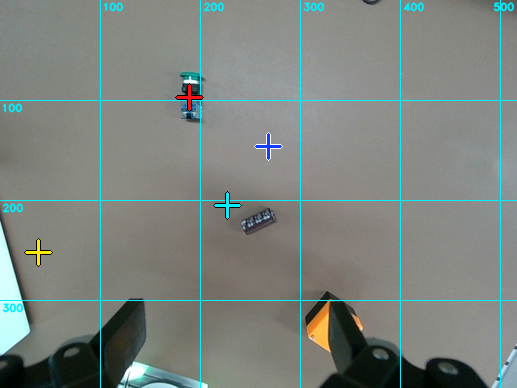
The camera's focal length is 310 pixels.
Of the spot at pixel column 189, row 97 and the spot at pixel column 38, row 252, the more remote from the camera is the spot at pixel column 38, row 252.
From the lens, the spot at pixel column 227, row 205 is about 60.3 centimetres away.
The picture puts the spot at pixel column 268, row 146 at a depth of 57.9 centimetres.
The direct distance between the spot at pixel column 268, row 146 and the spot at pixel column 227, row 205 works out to 13.6 centimetres.
